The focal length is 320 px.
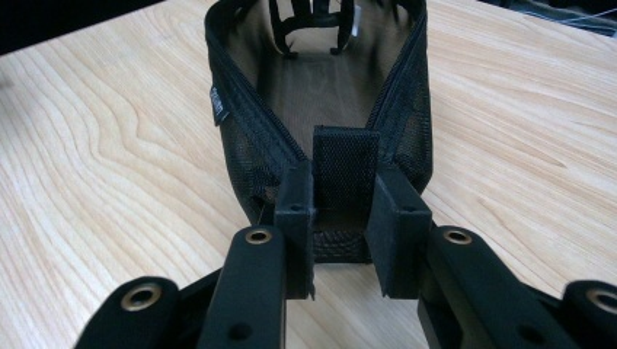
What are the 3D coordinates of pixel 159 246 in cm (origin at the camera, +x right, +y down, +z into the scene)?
(-7.5, 3.7, 15.9)

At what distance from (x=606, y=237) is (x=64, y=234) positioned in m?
0.28

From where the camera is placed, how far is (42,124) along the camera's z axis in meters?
0.23

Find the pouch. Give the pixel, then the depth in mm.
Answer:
(320, 87), 238 mm

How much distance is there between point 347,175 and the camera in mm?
89

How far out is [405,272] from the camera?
78mm

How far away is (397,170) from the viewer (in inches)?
3.65

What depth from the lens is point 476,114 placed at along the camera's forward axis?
219 mm

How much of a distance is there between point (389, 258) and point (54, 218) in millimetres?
185

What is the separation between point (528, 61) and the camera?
26.0 centimetres

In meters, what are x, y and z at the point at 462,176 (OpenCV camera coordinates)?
(0.089, 0.001, 0.183)

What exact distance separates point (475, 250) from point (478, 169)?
13.8 centimetres

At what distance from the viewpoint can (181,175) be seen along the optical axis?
0.19 meters

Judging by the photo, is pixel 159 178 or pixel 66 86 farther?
pixel 66 86

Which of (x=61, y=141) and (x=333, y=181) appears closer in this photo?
(x=333, y=181)

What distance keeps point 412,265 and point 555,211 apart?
13.7 cm

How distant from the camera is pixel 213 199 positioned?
0.581 feet

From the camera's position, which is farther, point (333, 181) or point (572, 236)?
point (572, 236)
